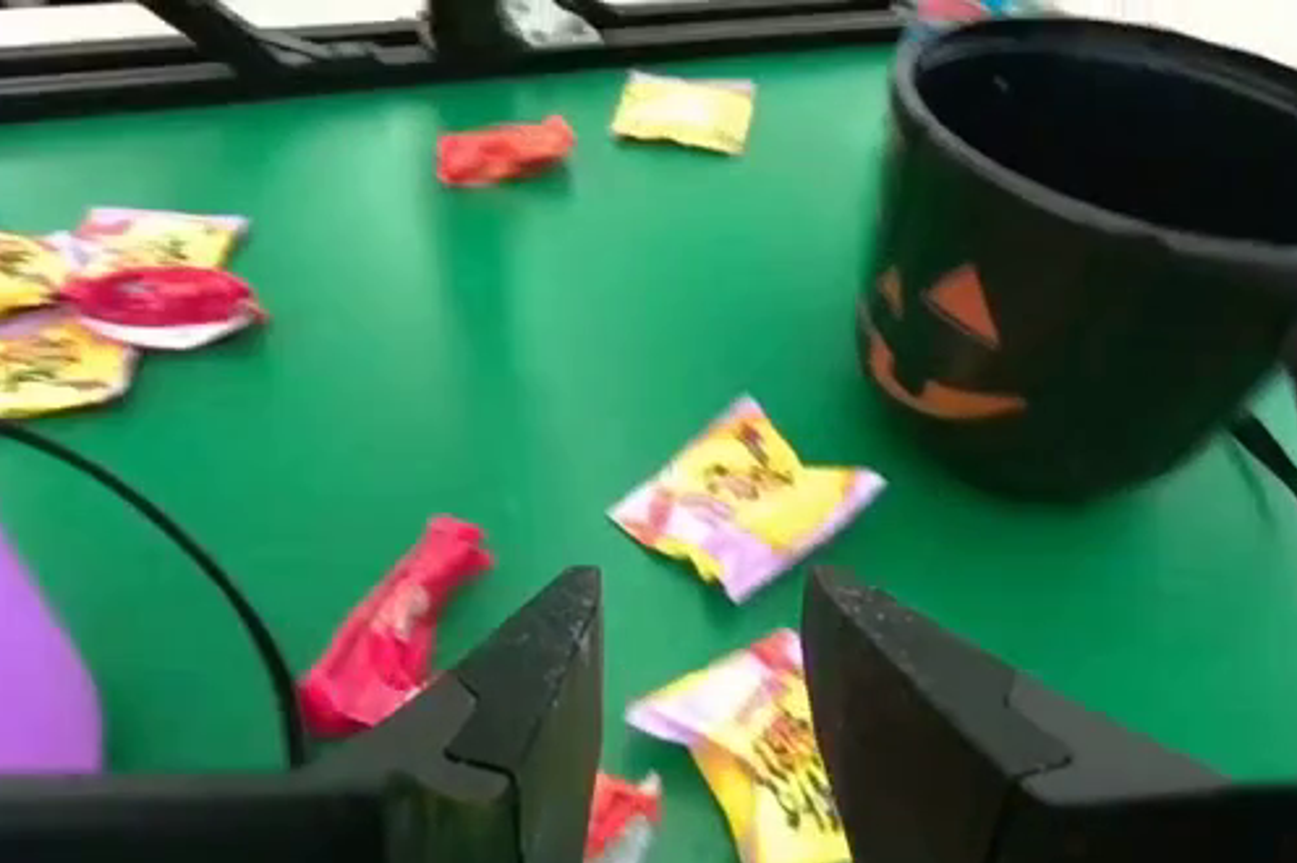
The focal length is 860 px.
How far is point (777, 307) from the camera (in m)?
0.425
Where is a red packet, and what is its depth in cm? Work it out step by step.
Pixel: (372, 668)
Edge pixels: (323, 734), (477, 529)
Size in the image = sqrt((477 - 323)^2 + (734 - 529)^2) = 256 px
Real size: about 8.6 cm
Depth = focal length * real size / size in the image = 860 * 8.6 / 256 = 28.9 cm
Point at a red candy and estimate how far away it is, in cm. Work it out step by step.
Pixel: (505, 152)
Edge pixels: (439, 164), (572, 140)
Size in the image = sqrt((572 - 439)^2 + (164 - 140)^2) = 135 px
Real size: about 7.9 cm
Depth = focal length * real size / size in the image = 860 * 7.9 / 135 = 50.3 cm
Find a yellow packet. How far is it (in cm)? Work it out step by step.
Pixel: (686, 113)
Edge pixels: (617, 106), (750, 118)
Size in the image = sqrt((750 - 617)^2 + (118 - 106)^2) = 134 px
Real size: about 8.7 cm
Depth = focal length * real size / size in the image = 860 * 8.7 / 134 = 55.8 cm
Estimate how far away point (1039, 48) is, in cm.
34.8
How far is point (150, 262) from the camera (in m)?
0.410
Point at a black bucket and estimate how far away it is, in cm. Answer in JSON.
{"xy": [1157, 200], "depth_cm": 37.0}
